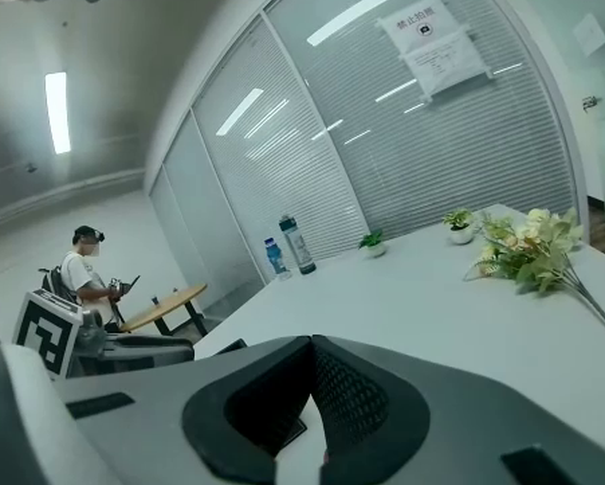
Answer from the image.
The spot at x=140, y=221 and the spot at x=467, y=163: which is further from the camera? Answer: The spot at x=140, y=221.
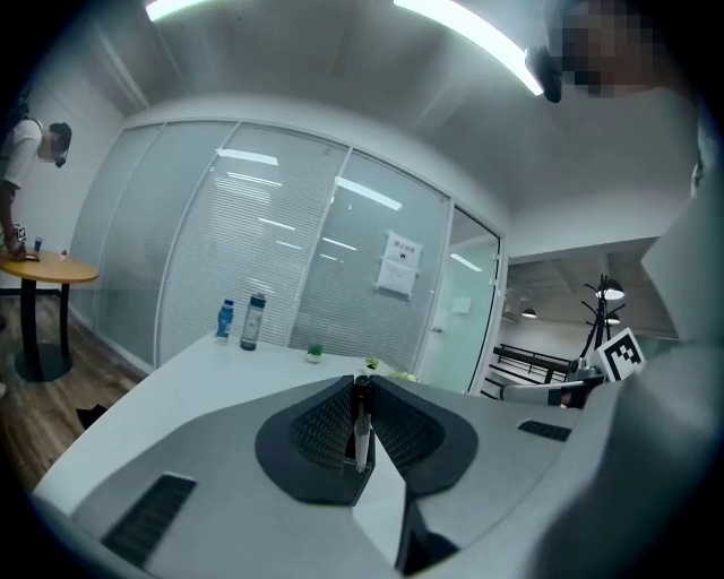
The spot at x=313, y=389 and the spot at x=277, y=196: which is further from the camera? Answer: The spot at x=277, y=196.
